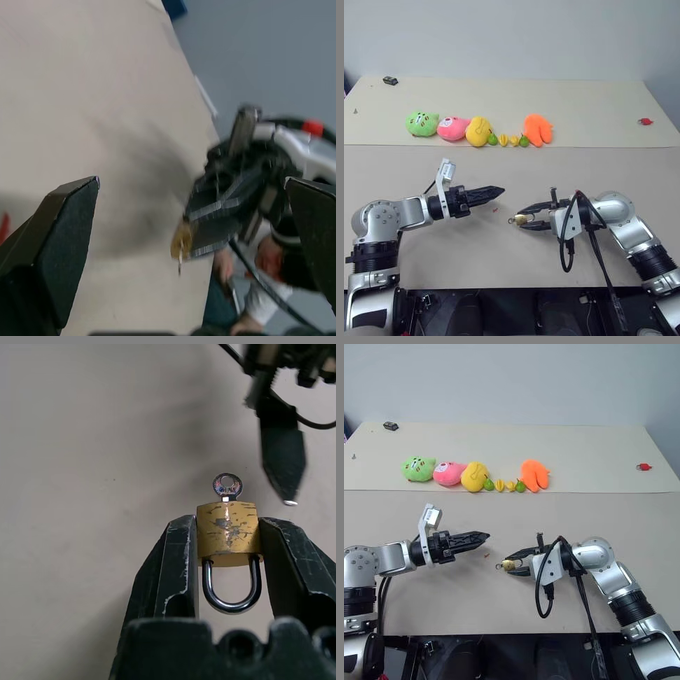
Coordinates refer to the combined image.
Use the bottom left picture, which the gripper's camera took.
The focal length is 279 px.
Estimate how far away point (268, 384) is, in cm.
16.2
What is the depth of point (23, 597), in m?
0.12
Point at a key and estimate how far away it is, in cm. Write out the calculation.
Position in the image: (226, 485)
Edge pixels: (212, 487), (242, 487)
Size in pixels = 242 - 212 = 30 px
Real size: about 1.3 cm
Distance = focal length * real size / size in pixels = 279 * 1.3 / 30 = 12.1 cm
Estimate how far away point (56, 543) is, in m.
0.13
